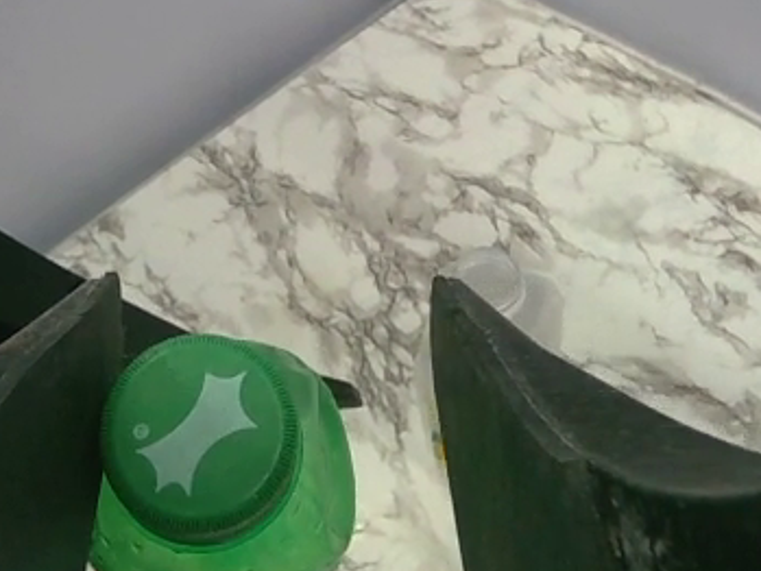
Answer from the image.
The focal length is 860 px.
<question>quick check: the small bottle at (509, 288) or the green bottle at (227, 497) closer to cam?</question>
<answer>It looks like the green bottle is nearer.</answer>
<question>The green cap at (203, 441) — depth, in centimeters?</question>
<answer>Roughly 12.3 cm.</answer>
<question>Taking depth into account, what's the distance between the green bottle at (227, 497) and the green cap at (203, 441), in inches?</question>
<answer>Around 0.3 in, point to point.</answer>
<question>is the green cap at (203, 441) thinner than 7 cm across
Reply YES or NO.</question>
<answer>YES.</answer>
